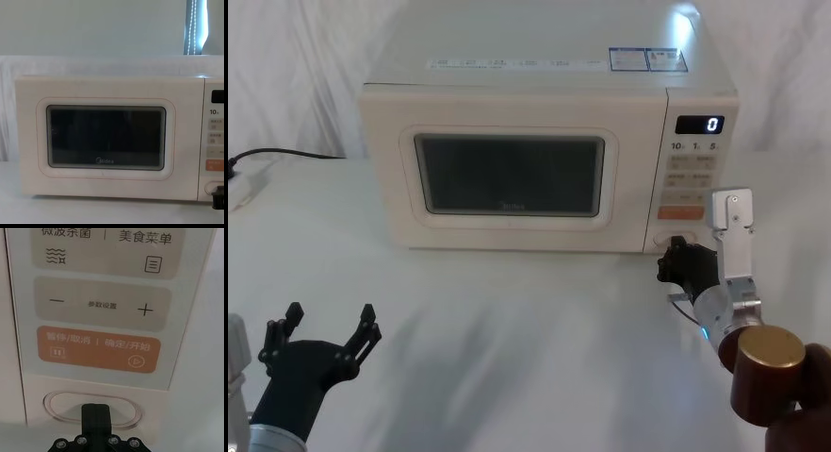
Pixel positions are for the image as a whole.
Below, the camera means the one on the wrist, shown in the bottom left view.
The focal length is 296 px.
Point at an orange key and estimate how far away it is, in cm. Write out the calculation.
Location: (96, 347)
Edge pixels: (37, 343), (158, 356)
Span in pixels = √((158 - 37)² + (356 - 343)²) = 122 px
Physical span ≈ 5.9 cm
Distance from the camera = focal length × physical span / span in pixels = 296 × 5.9 / 122 = 14.3 cm
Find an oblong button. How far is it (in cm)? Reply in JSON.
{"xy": [72, 406], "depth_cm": 17.0}
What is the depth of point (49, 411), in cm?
17.6
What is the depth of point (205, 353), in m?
0.28
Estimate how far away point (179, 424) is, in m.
0.21
